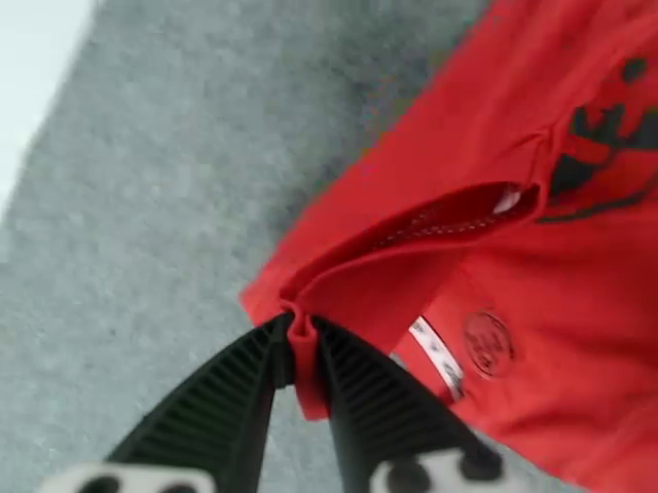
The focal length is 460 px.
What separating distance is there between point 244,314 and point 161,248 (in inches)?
2.72

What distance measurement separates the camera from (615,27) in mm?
189

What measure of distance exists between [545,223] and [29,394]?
0.374 m

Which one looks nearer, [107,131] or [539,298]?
[539,298]

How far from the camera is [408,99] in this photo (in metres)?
0.234

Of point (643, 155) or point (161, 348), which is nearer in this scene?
point (643, 155)

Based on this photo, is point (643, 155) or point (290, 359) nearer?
point (290, 359)

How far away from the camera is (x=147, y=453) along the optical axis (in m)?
0.081

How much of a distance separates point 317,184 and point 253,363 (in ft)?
0.529

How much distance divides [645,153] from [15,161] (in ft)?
1.232

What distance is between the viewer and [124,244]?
30.3 cm

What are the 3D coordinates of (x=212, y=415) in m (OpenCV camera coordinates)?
(-0.022, 0.033, 0.091)

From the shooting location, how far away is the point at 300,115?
0.254m

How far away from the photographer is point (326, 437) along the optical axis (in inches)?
10.69

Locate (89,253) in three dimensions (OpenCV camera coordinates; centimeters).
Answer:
(-16.0, 0.4, 31.4)

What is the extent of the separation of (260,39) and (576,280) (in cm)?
20.2

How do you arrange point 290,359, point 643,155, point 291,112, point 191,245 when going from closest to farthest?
point 290,359 < point 643,155 < point 291,112 < point 191,245

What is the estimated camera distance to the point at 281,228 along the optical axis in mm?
266

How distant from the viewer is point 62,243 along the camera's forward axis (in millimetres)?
322

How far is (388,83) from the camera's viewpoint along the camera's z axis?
0.775ft

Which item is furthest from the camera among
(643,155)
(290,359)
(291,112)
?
(291,112)

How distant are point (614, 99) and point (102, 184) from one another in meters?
0.289

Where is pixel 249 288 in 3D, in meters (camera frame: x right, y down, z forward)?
(-0.046, 0.024, 0.273)
